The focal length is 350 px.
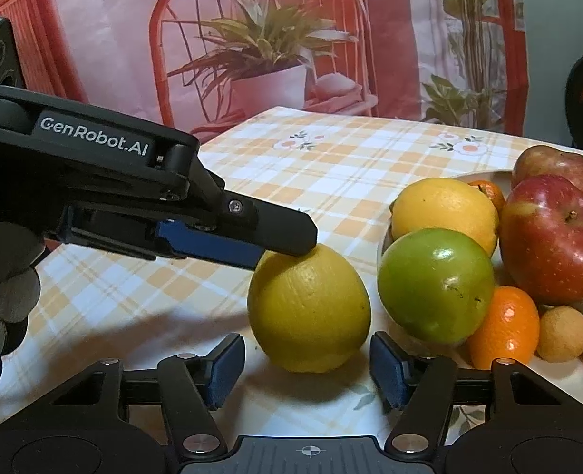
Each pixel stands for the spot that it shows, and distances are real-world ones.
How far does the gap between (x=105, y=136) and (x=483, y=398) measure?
126mm

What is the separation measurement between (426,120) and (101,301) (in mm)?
750

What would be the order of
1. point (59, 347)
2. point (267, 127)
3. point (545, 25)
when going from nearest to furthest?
point (59, 347) < point (267, 127) < point (545, 25)

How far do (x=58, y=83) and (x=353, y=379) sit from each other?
24.50 inches

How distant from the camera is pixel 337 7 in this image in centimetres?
56.0

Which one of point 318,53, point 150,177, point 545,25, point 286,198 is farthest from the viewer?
point 545,25

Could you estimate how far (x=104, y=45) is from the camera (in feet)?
1.540

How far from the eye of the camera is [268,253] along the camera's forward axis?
0.153 m

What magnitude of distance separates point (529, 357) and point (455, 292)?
54mm

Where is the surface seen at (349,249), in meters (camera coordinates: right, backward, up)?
(0.039, -0.239, -0.008)

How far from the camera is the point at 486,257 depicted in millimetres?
125

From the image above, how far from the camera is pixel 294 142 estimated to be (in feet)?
1.408

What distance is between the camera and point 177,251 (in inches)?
6.81

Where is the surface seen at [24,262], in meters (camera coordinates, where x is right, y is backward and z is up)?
(-0.105, -0.110, -0.008)

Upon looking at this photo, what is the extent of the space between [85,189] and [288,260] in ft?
0.268

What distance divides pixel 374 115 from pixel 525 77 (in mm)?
496

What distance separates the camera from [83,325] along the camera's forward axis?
23.2 centimetres

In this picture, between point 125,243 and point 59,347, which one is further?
point 59,347

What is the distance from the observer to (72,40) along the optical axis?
441mm

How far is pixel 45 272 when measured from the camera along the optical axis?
312mm

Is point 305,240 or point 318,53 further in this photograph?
point 318,53

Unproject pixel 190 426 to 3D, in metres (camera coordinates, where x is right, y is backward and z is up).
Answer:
(-0.020, -0.060, -0.036)

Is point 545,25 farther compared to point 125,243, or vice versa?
point 545,25
